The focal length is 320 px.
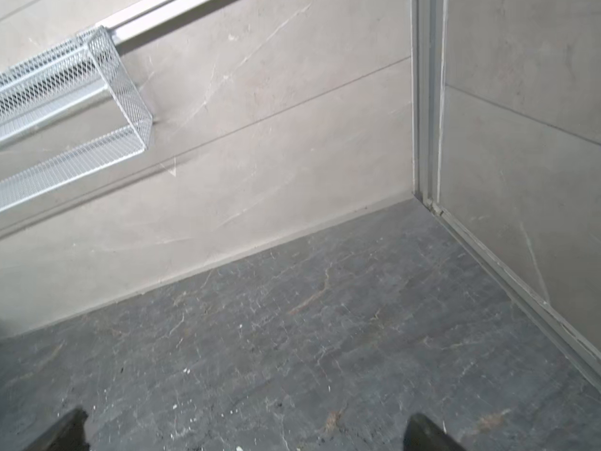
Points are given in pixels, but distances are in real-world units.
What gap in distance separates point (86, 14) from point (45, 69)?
10.2 centimetres

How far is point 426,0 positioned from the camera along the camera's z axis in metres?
0.511

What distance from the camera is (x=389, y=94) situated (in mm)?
580

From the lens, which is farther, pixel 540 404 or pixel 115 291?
pixel 115 291

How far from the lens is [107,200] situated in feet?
1.815

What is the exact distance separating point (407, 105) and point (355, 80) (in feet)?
0.350

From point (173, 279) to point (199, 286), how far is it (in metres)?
0.072

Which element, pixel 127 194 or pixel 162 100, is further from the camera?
pixel 127 194

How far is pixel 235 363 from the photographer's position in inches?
18.54

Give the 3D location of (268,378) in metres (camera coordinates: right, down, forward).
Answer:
(-0.048, 0.203, 0.444)

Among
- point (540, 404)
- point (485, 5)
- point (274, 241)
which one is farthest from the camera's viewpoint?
point (274, 241)

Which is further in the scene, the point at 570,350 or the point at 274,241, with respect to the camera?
the point at 274,241

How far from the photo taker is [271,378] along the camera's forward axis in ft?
1.457

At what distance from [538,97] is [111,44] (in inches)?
20.96

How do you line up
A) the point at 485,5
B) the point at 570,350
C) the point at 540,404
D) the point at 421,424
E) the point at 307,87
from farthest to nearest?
1. the point at 307,87
2. the point at 485,5
3. the point at 570,350
4. the point at 540,404
5. the point at 421,424

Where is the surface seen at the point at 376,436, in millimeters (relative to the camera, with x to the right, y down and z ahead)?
(83, 225, 372)

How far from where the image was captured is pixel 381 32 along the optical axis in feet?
1.733

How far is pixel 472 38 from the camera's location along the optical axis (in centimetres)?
48.5

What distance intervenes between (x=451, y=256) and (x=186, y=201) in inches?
18.25

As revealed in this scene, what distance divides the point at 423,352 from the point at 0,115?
64.1 cm

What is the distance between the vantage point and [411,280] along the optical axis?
1.733 ft

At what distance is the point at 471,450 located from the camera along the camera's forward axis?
0.351 metres

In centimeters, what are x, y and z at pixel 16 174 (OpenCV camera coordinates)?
(-47.1, -7.9, 47.1)
